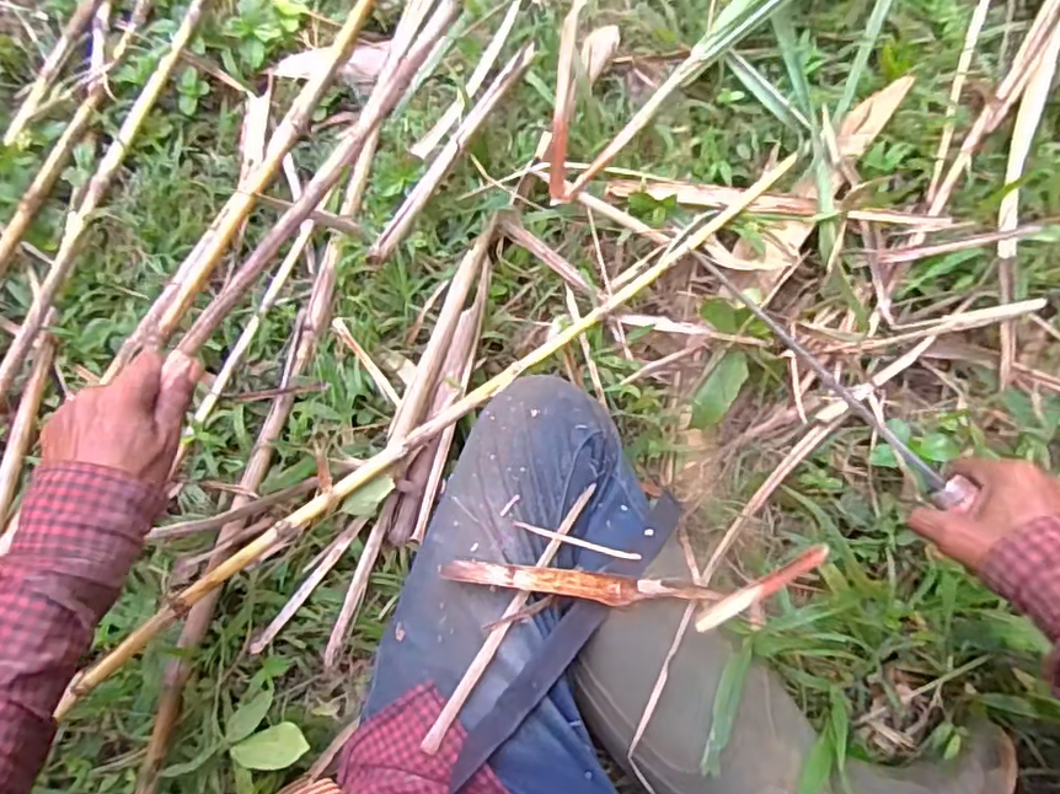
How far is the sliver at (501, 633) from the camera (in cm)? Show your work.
Edges: (592, 484), (424, 754)
Actual size ≈ 23.8 cm
Size in the image = √((592 − 424)² + (754 − 484)²) = 318 px
Focal length ≈ 700 px
Depth = focal length × actual size ÷ size in the image = 700 × 23.8 ÷ 318 = 52.4 cm
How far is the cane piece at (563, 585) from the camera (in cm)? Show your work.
Edges: (439, 568), (714, 599)
Actual size ≈ 21.0 cm
Size in the image = √((714 − 439)² + (599 − 568)²) = 277 px
Depth = focal length × actual size ÷ size in the image = 700 × 21.0 ÷ 277 = 53.1 cm
